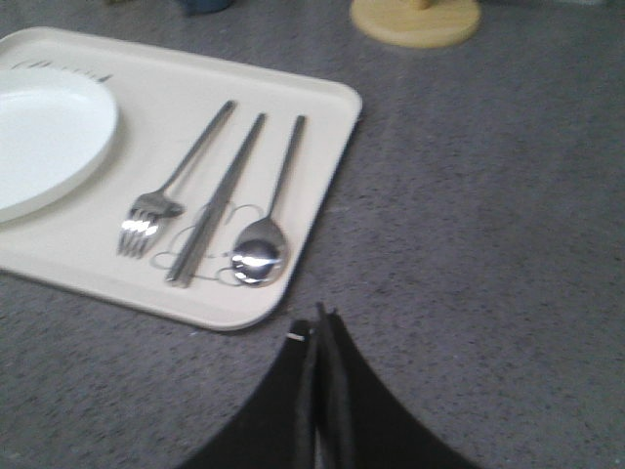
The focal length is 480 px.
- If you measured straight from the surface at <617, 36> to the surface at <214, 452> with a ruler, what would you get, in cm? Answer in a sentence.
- The surface at <617, 36> and the surface at <214, 452> sit about 64.4 centimeters from each other.
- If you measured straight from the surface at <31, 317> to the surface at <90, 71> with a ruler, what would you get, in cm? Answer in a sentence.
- The surface at <31, 317> and the surface at <90, 71> sit about 27.5 centimeters from each other.
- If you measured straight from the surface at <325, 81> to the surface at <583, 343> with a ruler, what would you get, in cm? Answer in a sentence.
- The surface at <325, 81> and the surface at <583, 343> sit about 29.8 centimeters from each other.
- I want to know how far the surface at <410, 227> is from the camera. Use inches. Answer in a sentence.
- The estimated depth of the surface at <410, 227> from the camera is 13.8 inches.
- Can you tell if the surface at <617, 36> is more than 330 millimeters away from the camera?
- yes
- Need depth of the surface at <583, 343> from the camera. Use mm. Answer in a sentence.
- The surface at <583, 343> sits 290 millimeters from the camera.
